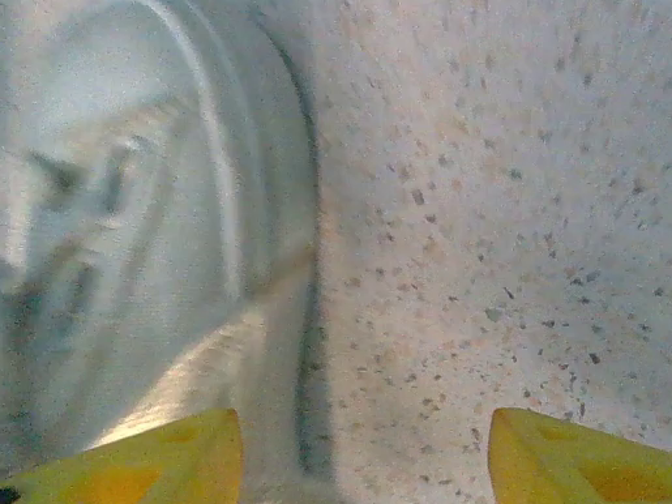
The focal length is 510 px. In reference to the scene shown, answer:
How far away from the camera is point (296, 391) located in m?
0.16

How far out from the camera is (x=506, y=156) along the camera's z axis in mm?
141

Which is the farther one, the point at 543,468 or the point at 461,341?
the point at 461,341

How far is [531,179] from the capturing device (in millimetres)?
138

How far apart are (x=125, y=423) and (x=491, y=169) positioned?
0.11 m

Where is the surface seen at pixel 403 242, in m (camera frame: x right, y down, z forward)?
(0.020, -0.003, 0.153)

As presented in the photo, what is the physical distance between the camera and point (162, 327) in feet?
0.40

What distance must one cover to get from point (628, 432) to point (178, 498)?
0.363ft

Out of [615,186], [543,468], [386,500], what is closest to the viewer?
[543,468]

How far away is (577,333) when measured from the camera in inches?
5.15

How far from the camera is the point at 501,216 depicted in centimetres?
14.1

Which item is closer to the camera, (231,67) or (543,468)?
(543,468)

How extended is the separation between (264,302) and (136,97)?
0.06 meters

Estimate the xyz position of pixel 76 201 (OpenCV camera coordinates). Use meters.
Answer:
(-0.065, -0.013, 0.130)

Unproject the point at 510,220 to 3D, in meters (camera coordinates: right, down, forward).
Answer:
(0.049, -0.009, 0.140)

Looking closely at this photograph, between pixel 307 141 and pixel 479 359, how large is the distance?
8.4 cm

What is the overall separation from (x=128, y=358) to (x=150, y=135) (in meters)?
0.06

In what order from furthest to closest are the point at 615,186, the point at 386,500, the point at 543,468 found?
the point at 386,500
the point at 615,186
the point at 543,468

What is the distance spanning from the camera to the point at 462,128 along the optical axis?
147 millimetres

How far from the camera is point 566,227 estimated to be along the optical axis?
0.13 m

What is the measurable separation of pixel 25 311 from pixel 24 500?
7.1cm

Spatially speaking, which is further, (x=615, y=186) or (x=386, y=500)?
(x=386, y=500)

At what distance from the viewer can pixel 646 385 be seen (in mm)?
123
